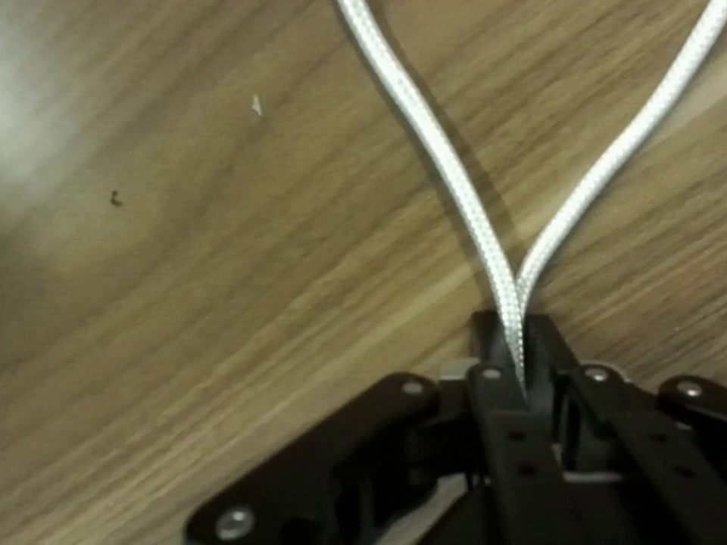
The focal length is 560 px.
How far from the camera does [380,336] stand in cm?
17.5

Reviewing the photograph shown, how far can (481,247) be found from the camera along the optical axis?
0.159m

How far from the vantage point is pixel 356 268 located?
0.169m

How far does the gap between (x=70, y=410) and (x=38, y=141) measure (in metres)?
0.084

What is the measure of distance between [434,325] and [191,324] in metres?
0.075

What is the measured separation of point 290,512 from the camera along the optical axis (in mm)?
87

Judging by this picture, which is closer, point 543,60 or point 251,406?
point 543,60

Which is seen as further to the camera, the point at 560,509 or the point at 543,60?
the point at 543,60

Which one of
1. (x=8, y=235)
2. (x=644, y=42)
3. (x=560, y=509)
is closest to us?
(x=560, y=509)

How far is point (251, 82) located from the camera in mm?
156

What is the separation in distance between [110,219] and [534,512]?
14.3cm

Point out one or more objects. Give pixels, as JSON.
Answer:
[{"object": "white ropes", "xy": [445, 159]}]

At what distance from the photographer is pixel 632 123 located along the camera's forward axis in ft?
0.500

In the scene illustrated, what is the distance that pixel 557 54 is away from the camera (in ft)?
0.489

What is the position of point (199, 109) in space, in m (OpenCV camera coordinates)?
(-0.045, -0.045, 0.158)

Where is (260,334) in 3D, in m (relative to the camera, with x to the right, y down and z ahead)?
(-0.031, 0.019, 0.176)

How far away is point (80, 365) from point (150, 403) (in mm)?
24

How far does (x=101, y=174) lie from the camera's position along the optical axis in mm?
165
